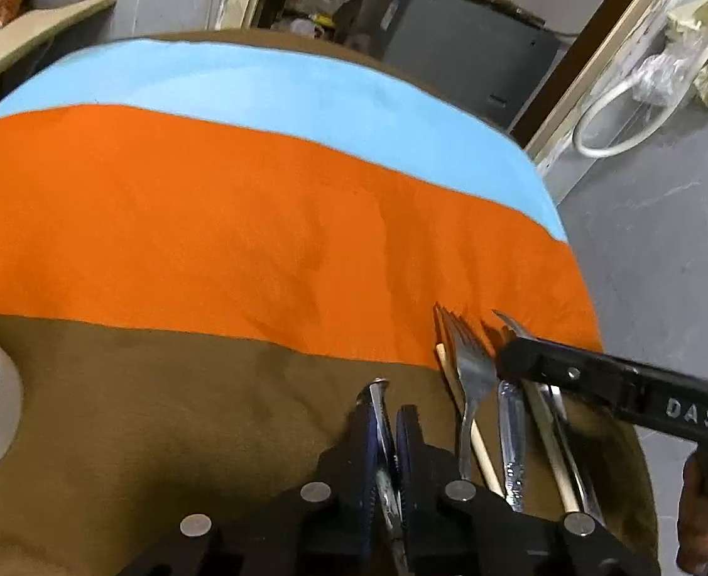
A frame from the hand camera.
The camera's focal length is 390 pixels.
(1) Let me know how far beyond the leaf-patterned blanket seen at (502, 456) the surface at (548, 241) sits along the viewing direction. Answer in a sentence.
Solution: I can't find the leaf-patterned blanket in this picture.
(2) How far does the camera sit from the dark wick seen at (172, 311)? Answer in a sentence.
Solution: I don't see a dark wick.
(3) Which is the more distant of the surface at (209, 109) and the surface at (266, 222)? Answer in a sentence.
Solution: Seen from the camera, of the surface at (209, 109) and the surface at (266, 222) the further one is the surface at (209, 109).
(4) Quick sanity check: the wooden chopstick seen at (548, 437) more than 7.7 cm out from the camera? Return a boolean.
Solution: true
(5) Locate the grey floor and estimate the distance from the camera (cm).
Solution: (673, 230), 54.6 cm
